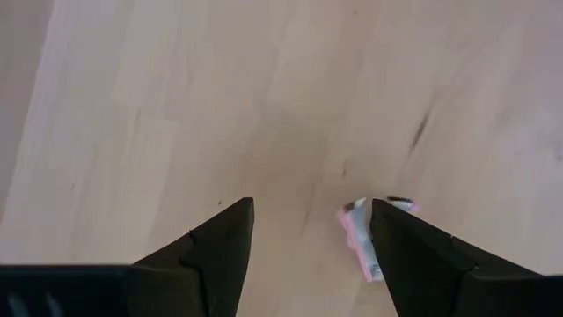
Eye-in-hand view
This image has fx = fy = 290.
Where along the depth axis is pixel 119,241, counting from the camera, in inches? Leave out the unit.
7.4

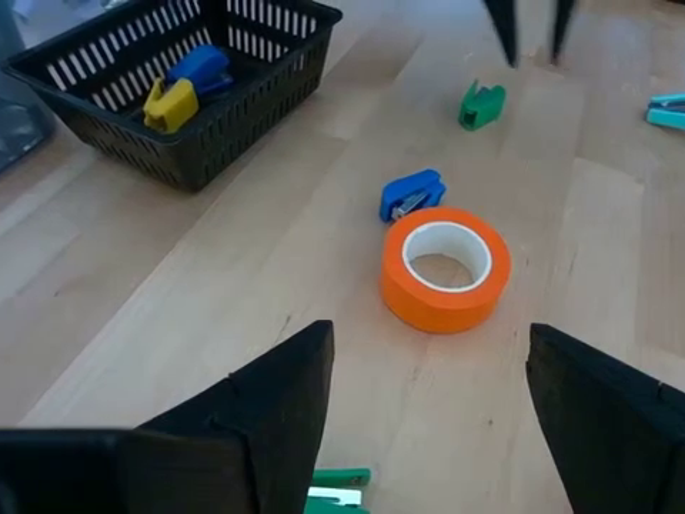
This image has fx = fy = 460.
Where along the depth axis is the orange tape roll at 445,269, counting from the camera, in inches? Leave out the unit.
9.6

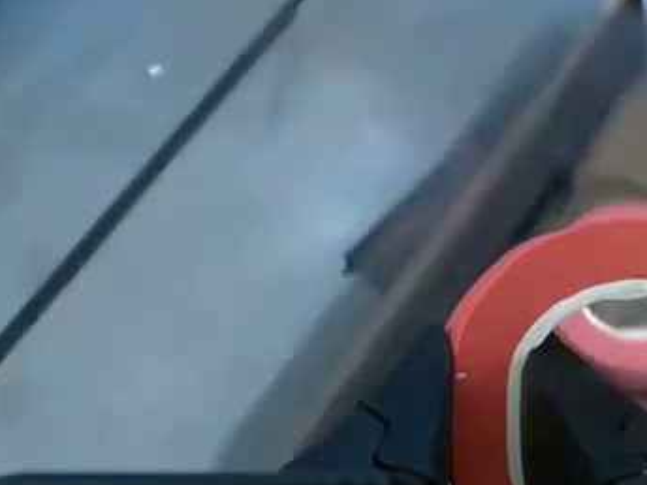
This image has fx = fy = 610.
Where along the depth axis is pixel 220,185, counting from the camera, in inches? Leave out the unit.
62.2

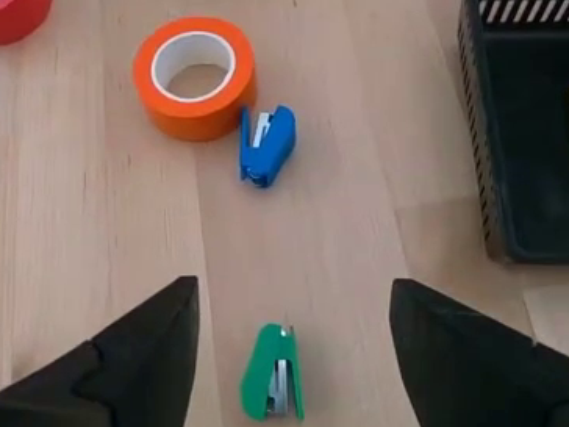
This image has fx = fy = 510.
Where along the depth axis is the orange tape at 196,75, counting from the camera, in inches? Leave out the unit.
10.8

